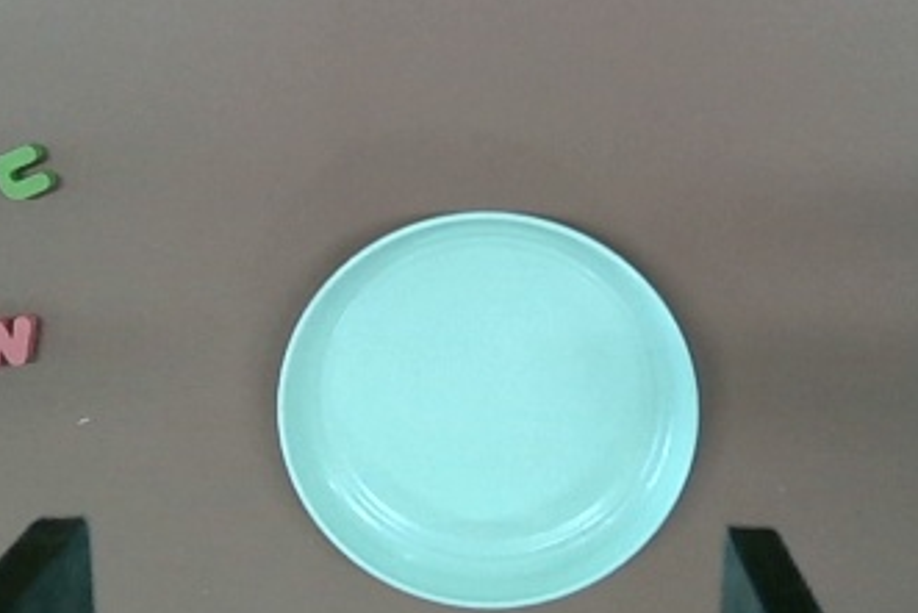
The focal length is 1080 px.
the empty green plate located at (x=486, y=411) est. width: 7.8 in
